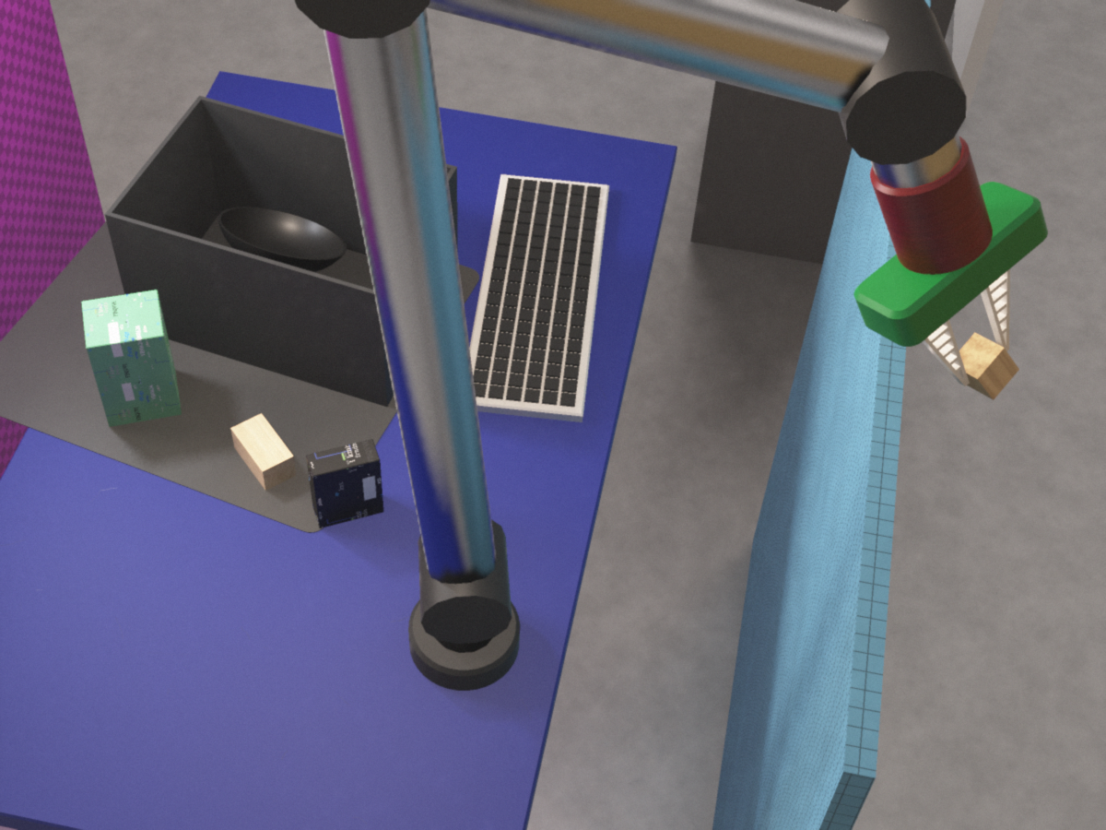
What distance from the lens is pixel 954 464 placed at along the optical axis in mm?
2631

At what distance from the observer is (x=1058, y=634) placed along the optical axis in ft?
7.956

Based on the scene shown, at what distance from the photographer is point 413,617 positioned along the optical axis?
141.9 centimetres

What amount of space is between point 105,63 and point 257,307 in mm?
1867

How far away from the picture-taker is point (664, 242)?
294.3cm

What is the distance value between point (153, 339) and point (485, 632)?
1.485 ft

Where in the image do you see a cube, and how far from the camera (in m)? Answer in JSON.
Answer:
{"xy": [987, 365], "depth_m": 1.164}

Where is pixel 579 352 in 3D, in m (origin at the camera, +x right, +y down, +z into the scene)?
(0.028, -0.067, 1.659)

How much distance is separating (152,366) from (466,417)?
1.677 feet

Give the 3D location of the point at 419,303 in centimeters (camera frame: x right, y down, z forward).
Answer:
(-9.0, -7.5, 103.5)

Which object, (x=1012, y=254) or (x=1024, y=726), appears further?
(x=1024, y=726)

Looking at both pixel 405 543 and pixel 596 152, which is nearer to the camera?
pixel 405 543

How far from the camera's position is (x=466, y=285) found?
5.691 feet

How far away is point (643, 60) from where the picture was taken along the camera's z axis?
0.930 m

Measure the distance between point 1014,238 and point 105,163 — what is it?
2.296 m

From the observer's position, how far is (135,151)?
3041 mm

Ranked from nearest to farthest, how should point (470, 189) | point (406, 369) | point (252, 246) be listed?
point (406, 369) → point (252, 246) → point (470, 189)

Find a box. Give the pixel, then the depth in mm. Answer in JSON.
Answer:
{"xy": [131, 358], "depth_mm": 1516}

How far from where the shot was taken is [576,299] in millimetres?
1706
